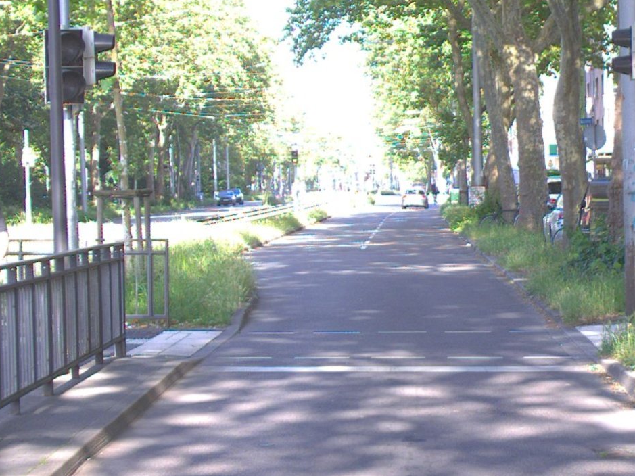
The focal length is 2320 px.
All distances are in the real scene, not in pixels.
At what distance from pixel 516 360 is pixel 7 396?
330 inches

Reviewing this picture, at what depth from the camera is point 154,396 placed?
16798 millimetres

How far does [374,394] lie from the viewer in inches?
709

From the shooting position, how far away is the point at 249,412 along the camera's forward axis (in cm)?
1666

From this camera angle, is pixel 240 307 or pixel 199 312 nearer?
pixel 199 312

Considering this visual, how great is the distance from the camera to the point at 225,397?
58.5ft

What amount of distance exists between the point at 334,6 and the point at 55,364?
199 ft

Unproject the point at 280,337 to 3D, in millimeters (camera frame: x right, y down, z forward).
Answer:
(-398, 1075, 25208)

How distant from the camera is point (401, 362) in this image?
69.2ft

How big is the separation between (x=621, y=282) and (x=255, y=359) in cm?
928

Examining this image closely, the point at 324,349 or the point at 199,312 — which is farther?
the point at 199,312

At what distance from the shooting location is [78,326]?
16.9 meters

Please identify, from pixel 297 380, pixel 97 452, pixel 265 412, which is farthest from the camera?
pixel 297 380

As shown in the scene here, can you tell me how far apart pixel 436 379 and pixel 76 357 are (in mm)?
3937

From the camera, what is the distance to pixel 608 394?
58.7 ft

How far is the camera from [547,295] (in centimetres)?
3213

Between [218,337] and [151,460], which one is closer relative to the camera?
[151,460]

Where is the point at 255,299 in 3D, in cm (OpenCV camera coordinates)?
(-74, 73, 2773)

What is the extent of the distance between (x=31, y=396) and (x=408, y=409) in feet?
10.3

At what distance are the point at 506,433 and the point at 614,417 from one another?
1.23 m

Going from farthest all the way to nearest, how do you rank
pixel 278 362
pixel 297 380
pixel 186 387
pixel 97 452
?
pixel 278 362
pixel 297 380
pixel 186 387
pixel 97 452

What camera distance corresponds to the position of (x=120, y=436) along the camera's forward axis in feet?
46.5

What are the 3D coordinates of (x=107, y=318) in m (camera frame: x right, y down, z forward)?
(-1.65, 0.63, 18.37)
